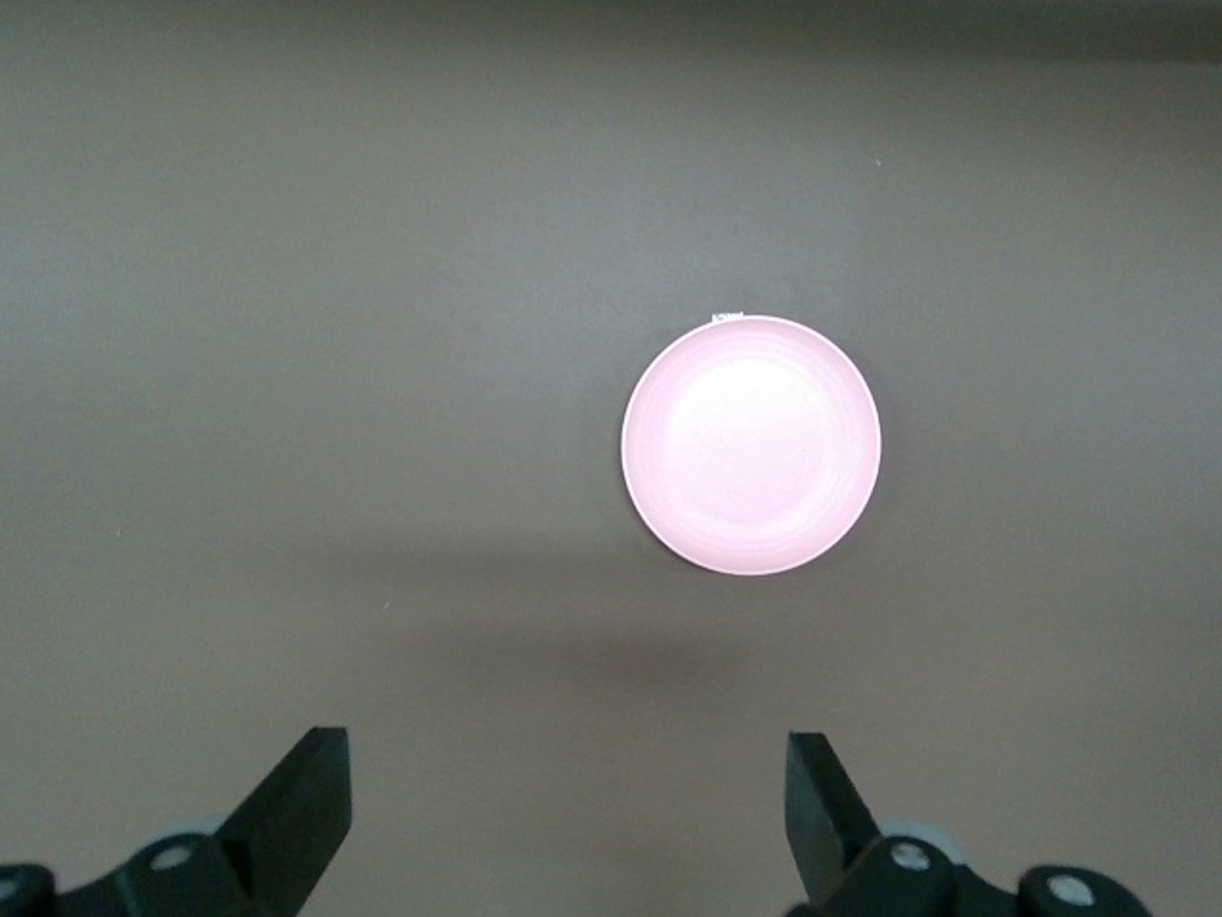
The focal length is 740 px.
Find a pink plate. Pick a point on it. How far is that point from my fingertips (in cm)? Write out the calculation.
Where the fingertips would meet: pixel (570, 746), depth ≈ 16.4 cm
Pink plate: pixel (751, 446), depth ≈ 58.1 cm
Forward = object depth - fingertip depth = 58.1 - 16.4 = 41.7 cm
Right of the fingertips ≈ 11.6 cm
Down from the fingertips ≈ -7.9 cm
Total distance = √(forward² + right² + down²) = √(41.7² + 11.6² + (-7.9)²) = 44.0 cm
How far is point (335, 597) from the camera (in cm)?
59.0
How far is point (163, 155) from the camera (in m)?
0.56
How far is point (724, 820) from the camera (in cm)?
60.5
